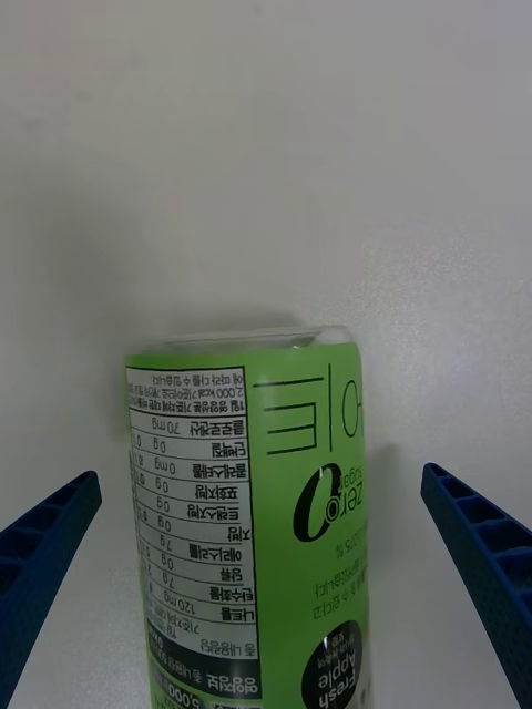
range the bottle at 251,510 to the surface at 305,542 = 0.6 inches
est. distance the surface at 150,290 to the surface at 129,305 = 0.4 inches
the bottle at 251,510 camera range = 3.6 inches
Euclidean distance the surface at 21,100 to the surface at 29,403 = 4.1 inches
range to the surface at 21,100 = 5.8 inches
